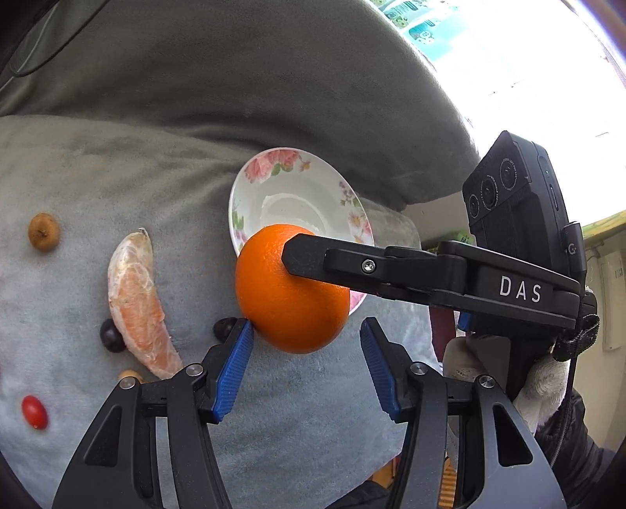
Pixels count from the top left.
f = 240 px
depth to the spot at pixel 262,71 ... 16 cm.
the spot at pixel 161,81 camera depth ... 14 cm.
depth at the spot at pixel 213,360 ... 8 cm.
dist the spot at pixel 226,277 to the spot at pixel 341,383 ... 17 cm.
